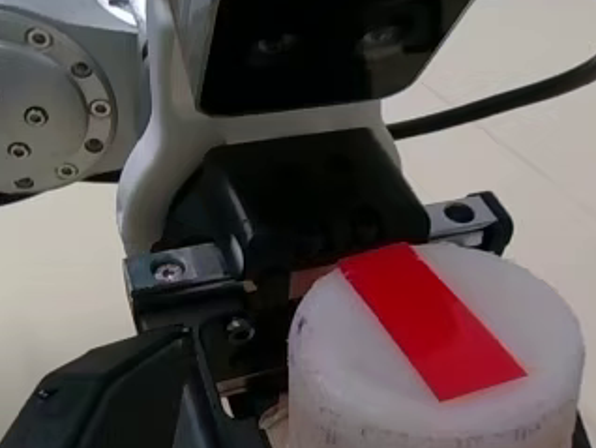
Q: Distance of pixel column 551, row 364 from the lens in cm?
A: 9.1cm.
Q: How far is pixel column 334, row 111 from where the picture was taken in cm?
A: 14.7cm.
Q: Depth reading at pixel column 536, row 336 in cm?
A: 9.5cm.
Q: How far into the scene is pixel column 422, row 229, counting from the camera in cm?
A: 13.7cm.
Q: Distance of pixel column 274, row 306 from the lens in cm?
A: 13.8cm.
